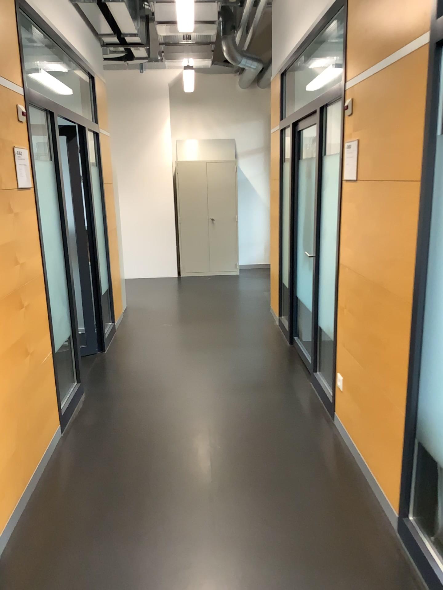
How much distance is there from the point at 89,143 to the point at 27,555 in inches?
131

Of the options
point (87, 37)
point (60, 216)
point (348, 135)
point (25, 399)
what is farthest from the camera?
point (87, 37)

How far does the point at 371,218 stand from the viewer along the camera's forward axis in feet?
8.07

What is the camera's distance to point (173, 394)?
374 cm

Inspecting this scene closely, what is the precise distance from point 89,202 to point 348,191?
2.46m

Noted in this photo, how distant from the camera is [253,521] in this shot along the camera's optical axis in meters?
2.35

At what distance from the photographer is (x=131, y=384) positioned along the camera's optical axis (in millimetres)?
3924

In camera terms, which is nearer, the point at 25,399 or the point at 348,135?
the point at 25,399

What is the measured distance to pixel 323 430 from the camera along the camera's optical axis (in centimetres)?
315

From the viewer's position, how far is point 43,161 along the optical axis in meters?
3.22

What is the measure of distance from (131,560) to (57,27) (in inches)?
138

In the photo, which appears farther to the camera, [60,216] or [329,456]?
[60,216]

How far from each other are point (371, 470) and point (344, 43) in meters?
2.36

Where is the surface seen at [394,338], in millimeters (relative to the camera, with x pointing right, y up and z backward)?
(779, -225, -2205)

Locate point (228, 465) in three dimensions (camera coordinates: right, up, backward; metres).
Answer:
(0.04, -1.01, -2.81)

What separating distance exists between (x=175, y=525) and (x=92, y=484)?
587 mm

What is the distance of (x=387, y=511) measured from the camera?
236 cm

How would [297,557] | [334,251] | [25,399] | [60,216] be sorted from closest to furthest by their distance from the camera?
1. [297,557]
2. [25,399]
3. [334,251]
4. [60,216]

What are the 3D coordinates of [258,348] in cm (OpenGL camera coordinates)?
(36, -57, -470)

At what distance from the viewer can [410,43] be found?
1911 millimetres

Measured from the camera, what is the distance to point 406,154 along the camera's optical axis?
201cm

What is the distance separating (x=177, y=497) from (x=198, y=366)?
1793mm
